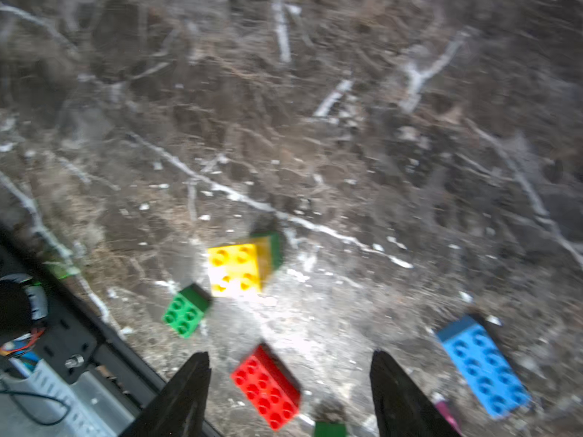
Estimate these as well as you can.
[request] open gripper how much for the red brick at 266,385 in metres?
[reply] 0.037
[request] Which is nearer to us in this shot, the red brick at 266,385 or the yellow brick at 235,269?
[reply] yellow brick
